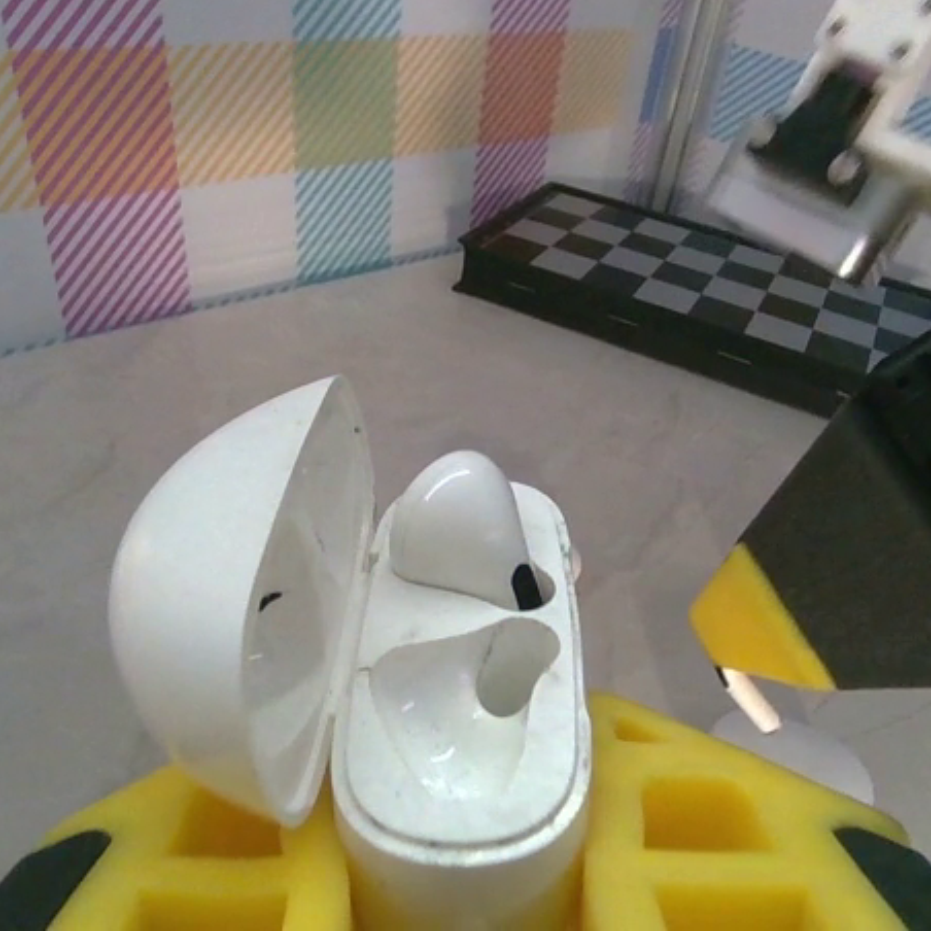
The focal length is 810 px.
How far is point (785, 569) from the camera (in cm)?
16.5
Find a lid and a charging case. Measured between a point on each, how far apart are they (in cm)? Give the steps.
Lid: at (237, 575), depth: about 5.6 cm
Charging case: at (274, 647), depth: about 6.0 cm
Gap in the image plane: about 0.6 cm
Depth gap = 6.0 - 5.6 = 0.4 cm
Straight-line distance = sqrt(gap in the image plane^2 + depth gap^2) = sqrt(0.6^2 + 0.4^2) = 0.7 cm
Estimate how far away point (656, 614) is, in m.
0.380
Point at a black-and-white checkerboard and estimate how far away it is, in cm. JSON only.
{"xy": [769, 297], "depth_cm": 58.9}
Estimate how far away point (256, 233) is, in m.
0.589
